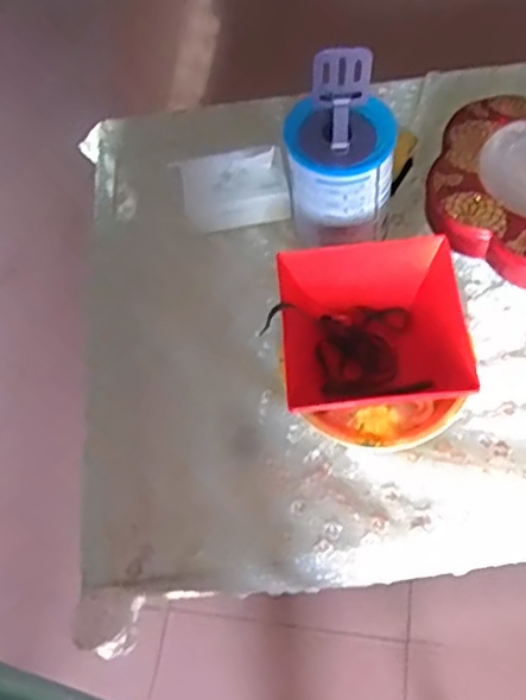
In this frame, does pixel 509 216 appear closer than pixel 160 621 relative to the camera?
Yes

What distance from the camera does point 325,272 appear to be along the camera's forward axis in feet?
2.68

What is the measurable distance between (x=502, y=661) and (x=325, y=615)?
11.53 inches

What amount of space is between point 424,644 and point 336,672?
15.3 cm

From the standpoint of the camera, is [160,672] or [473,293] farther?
[160,672]

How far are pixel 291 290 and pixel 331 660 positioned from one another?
69.8cm

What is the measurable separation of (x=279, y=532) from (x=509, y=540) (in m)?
0.29

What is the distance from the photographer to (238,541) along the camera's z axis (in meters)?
0.80

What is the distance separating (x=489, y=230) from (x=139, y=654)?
87.7cm

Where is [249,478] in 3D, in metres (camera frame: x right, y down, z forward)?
(-0.015, 0.150, 0.818)

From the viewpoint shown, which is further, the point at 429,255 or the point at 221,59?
the point at 221,59

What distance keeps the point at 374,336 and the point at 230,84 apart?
4.394ft

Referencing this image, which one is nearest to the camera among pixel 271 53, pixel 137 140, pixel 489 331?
pixel 489 331

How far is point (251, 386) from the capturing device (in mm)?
860

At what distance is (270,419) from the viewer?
829 millimetres

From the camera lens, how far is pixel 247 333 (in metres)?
0.88

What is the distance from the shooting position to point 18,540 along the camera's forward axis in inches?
48.67

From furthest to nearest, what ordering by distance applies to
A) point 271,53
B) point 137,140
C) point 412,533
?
point 271,53
point 137,140
point 412,533

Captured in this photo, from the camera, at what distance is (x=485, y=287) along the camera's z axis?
886mm

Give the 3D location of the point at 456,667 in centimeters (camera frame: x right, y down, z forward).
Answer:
(31.5, 51.5, 113.2)

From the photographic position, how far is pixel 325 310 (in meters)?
0.84

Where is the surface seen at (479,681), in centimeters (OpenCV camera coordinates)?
(34.7, 53.1, 111.6)

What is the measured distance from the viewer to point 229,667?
3.907 ft
